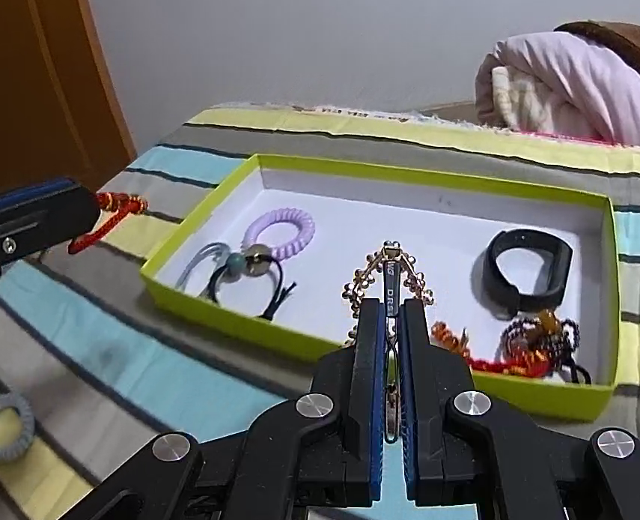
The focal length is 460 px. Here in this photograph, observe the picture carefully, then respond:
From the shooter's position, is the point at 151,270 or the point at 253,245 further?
the point at 253,245

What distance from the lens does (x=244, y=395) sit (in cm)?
24.6

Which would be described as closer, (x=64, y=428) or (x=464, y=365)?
(x=464, y=365)

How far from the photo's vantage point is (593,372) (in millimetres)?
204

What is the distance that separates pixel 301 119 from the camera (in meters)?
0.477

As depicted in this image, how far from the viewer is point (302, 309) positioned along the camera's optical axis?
11.13 inches

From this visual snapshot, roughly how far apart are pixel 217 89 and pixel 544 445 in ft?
4.585

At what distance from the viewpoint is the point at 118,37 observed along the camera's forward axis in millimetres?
1183

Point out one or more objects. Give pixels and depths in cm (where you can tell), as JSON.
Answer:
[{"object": "pale blue spiral hair tie", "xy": [6, 427]}, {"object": "gold bead chain", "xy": [390, 275]}, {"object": "black wristband", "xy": [528, 264], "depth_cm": 27.2}, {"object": "lilac spiral hair tie", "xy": [281, 232]}]

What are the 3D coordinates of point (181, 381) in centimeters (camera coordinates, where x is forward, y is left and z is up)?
(25.9, 8.3, -7.3)

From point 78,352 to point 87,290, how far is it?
2.41 inches

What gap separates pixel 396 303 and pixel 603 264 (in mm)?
191

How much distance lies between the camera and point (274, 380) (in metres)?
0.250

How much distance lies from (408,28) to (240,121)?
0.908 m

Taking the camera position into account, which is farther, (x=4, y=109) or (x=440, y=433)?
(x=4, y=109)

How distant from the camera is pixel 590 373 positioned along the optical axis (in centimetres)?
20.5

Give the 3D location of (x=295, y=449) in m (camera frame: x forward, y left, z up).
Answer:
(0.073, 0.005, -0.032)

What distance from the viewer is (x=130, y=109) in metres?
1.342
